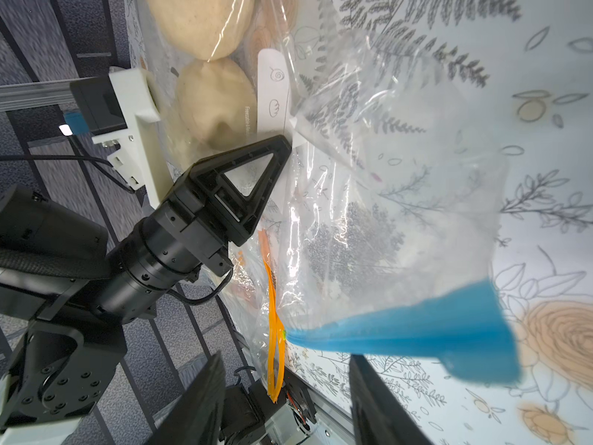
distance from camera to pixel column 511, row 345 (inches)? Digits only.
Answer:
5.2
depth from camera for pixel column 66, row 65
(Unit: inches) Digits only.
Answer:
22.3
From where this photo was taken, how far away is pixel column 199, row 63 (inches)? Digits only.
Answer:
7.7
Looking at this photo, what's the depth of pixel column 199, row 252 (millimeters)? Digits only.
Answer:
171
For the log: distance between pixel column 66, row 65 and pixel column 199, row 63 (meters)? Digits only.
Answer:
0.646
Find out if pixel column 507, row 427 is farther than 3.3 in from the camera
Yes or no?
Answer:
yes
